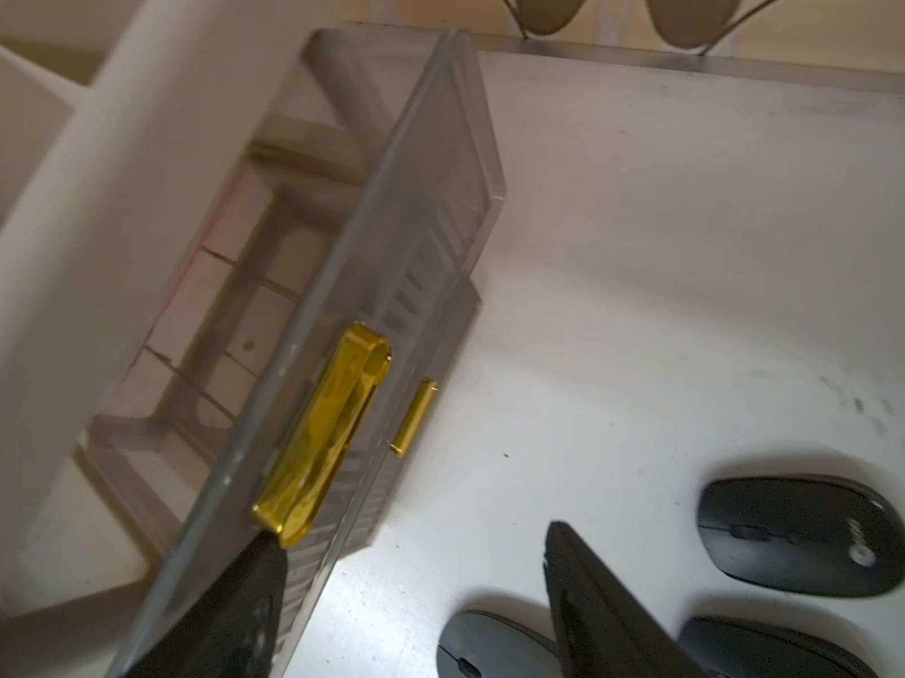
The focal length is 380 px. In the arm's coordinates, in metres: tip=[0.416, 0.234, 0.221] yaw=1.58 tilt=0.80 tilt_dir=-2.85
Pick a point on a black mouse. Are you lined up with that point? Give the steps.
Black mouse: pixel (792, 533)
Spot straight below the gripper: (485, 491)
Gap right in the picture ≈ 0.172 m
Gap up in the picture ≈ -0.015 m
Picture right, in the arm's axes = (cos(yaw), sin(yaw)) = (cos(1.58), sin(1.58)) = (-0.009, 1.000)
Picture up, in the arm's axes = (-sin(yaw), cos(yaw)) = (-1.000, -0.009)
Move = gap right × picture right + gap up × picture up = 0.172 × (-0.009, 1.000) + (-0.015) × (-1.000, -0.009) = (0.013, 0.172) m
New position = tip + move = (0.416, 0.234) + (0.013, 0.172) = (0.429, 0.406) m
Length of the move = √(0.013² + 0.172²) = 0.172 m
Lined up (within 0.02 m)? 0.172 ≥ 0.02, so no
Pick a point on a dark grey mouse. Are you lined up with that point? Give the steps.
Dark grey mouse: pixel (487, 648)
Spot straight below the gripper: (485, 491)
Gap right in the picture ≈ -0.002 m
Gap up in the picture ≈ -0.086 m
Picture right, in the arm's axes = (cos(yaw), sin(yaw)) = (cos(1.58), sin(1.58)) = (-0.009, 1.000)
Picture up, in the arm's axes = (-sin(yaw), cos(yaw)) = (-1.000, -0.009)
Move = gap right × picture right + gap up × picture up = -0.002 × (-0.009, 1.000) + (-0.086) × (-1.000, -0.009) = (0.086, -0.001) m
New position = tip + move = (0.416, 0.234) + (0.086, -0.001) = (0.502, 0.233) m
Length of the move = √(0.086² + (-0.001)²) = 0.086 m
Lined up (within 0.02 m)? 0.086 ≥ 0.02, so no
